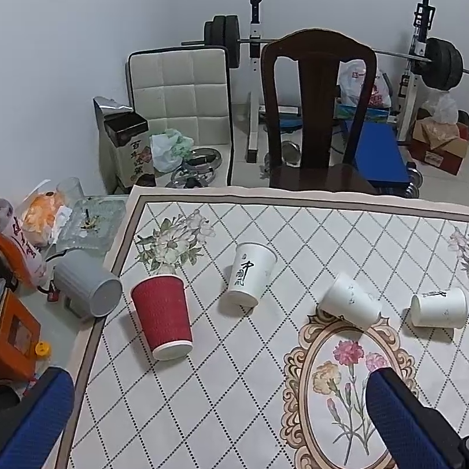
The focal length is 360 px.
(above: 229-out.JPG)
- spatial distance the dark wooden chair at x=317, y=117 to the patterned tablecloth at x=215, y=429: 112.7 cm
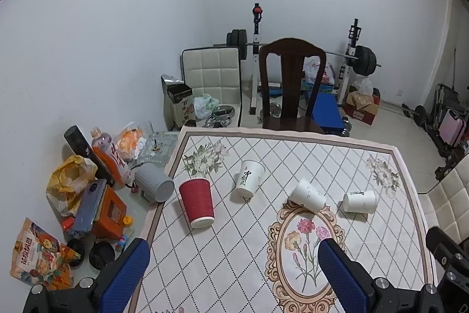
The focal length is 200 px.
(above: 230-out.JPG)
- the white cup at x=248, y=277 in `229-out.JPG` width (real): 6.3 cm
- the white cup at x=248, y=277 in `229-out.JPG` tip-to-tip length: 10.5 cm
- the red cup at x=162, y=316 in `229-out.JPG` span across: 7.5 cm
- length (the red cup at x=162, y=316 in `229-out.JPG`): 12.8 cm
